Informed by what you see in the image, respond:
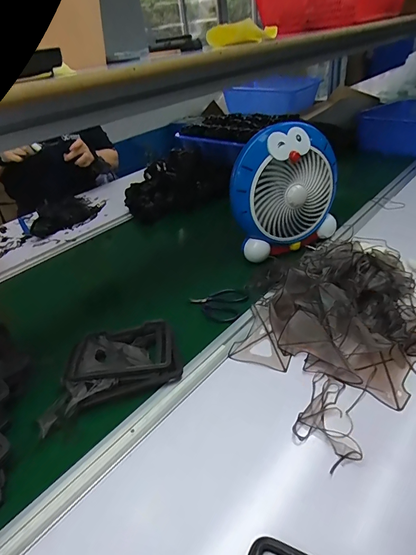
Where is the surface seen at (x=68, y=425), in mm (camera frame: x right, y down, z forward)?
(-180, 191, 464)

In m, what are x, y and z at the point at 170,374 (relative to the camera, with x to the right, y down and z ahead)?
(-0.052, 0.135, 0.501)

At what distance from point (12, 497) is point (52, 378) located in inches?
7.59

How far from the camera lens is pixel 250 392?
1.604 ft

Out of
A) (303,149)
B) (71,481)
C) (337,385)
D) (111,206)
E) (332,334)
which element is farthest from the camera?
(111,206)

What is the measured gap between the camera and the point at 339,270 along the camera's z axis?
1.888 feet

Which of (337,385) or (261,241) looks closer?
(337,385)

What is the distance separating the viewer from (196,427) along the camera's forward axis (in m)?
0.464

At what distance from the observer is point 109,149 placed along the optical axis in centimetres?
130.3

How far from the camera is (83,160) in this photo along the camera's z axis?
3.482ft

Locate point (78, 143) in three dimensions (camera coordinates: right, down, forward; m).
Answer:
(-0.380, -0.391, 1.049)

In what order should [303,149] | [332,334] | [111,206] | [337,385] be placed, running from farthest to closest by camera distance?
[111,206] → [303,149] → [332,334] → [337,385]

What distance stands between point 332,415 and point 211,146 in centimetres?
91.2

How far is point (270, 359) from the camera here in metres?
0.513

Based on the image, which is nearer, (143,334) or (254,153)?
(143,334)

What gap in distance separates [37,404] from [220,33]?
72.2cm

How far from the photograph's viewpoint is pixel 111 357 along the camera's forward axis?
1.772 ft

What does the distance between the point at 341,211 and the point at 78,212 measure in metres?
0.800

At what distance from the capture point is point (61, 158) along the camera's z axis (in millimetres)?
1131

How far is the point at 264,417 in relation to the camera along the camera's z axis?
1.541 feet

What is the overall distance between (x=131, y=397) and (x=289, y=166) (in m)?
0.472

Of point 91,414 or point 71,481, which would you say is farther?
point 91,414

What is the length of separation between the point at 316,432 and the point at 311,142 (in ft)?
1.635
